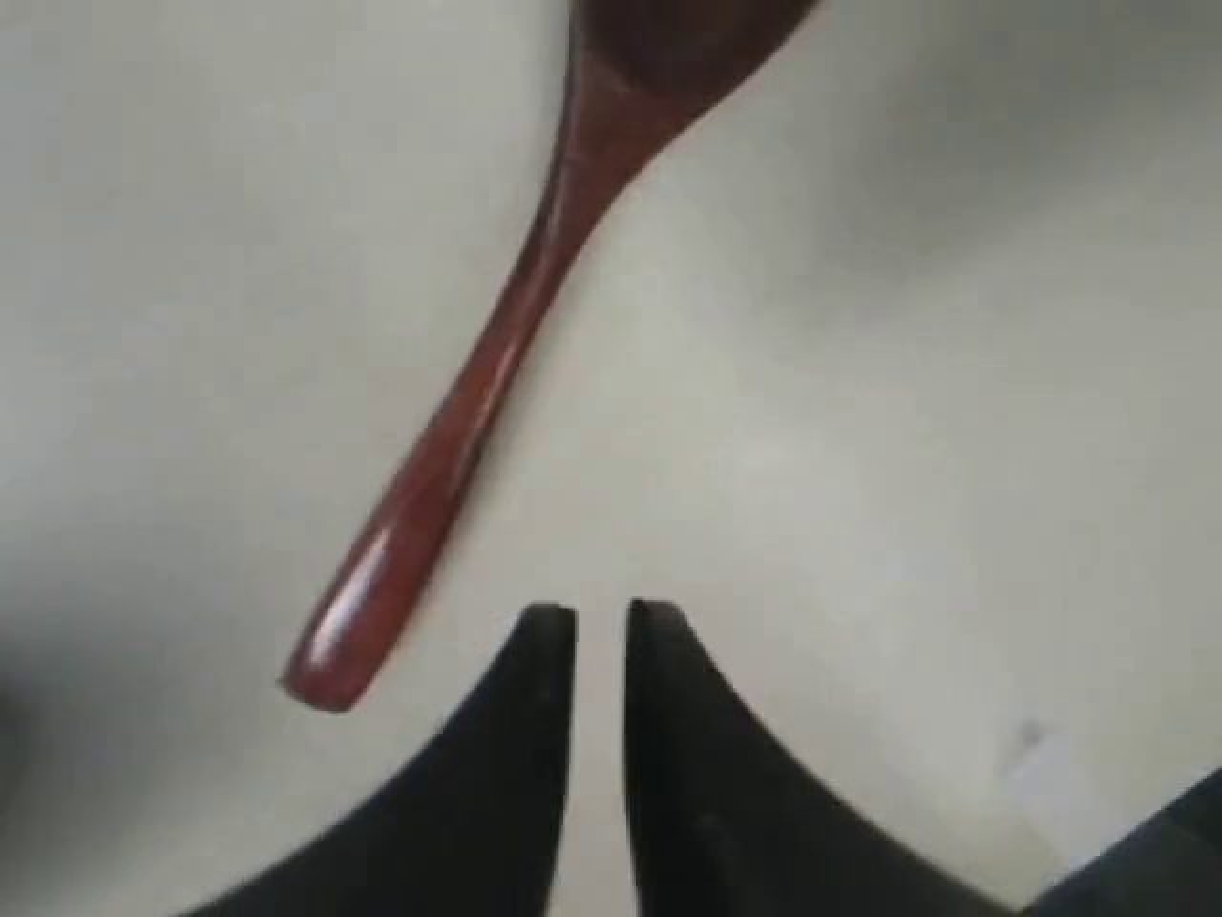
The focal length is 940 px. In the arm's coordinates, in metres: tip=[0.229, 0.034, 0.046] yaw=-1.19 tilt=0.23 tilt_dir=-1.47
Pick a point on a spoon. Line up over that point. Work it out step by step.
Spoon: pixel (652, 62)
Going straight down, the gripper lands at: (529, 451)
Gap right in the picture ≈ 0.021 m
Gap up in the picture ≈ 0.068 m
Picture right, in the arm's axes = (cos(yaw), sin(yaw)) = (cos(-1.19), sin(-1.19)) = (0.372, -0.928)
Picture up, in the arm's axes = (-sin(yaw), cos(yaw)) = (0.928, 0.372)
Move = gap right × picture right + gap up × picture up = 0.021 × (0.372, -0.928) + 0.068 × (0.928, 0.372) = (0.071, 0.006) m
Goal = tip + move = (0.229, 0.034) + (0.071, 0.006) = (0.300, 0.040) m
Distance to move = √(0.071² + 0.006²) = 0.071 m
Lined up before moving (within 0.02 m)? 0.071 ≥ 0.02, so no
